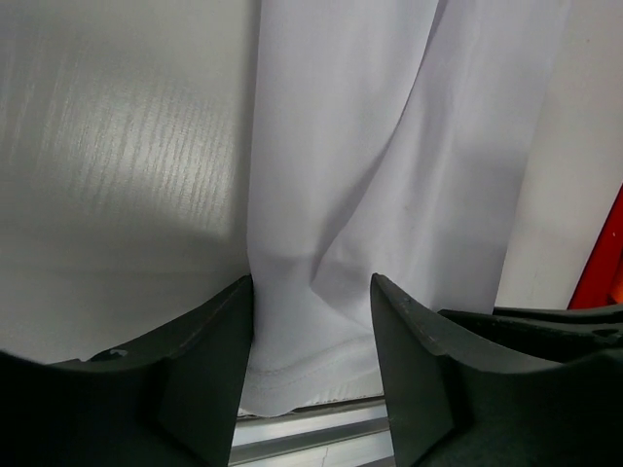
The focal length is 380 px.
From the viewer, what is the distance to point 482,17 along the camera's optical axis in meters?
0.177

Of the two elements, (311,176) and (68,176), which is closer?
(68,176)

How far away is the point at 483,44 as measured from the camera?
0.183m

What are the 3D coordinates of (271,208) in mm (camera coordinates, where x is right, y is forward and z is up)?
(-13, 144, 13)

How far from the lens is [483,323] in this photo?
0.201 meters

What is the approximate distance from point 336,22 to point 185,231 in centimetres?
9.5

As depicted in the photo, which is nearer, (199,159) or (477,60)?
(199,159)

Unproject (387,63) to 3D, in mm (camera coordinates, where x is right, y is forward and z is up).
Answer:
(35, 157, 75)

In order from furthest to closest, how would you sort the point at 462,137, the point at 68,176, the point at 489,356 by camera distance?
the point at 462,137
the point at 68,176
the point at 489,356

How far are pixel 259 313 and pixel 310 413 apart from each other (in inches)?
2.60

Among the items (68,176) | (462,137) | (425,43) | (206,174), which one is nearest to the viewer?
(68,176)

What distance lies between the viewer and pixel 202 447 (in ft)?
0.273

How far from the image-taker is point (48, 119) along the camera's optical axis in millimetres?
105

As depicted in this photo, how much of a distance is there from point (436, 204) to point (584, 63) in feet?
0.558

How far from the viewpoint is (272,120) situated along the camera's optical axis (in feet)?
0.449

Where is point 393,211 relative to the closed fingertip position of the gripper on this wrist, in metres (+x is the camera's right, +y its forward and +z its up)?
(0.041, 0.019, 0.031)

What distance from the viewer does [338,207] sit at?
15.5cm

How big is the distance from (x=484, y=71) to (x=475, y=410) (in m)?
0.189

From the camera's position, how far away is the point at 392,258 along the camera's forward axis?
173 millimetres

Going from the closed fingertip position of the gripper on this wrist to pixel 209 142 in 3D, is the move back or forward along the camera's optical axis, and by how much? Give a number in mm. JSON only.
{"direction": "back", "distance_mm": 21}

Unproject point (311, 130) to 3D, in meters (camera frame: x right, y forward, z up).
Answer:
(0.003, 0.145, 0.043)

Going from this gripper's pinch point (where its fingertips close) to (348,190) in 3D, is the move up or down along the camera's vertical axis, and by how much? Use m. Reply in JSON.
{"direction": "up", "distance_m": 0.038}

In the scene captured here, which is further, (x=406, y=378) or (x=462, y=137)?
(x=462, y=137)

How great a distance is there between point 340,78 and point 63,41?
9.0 cm

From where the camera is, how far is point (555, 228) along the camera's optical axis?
0.897 feet

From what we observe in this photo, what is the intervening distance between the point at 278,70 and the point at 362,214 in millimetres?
65

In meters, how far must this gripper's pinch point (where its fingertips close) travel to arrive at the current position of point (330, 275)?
0.016
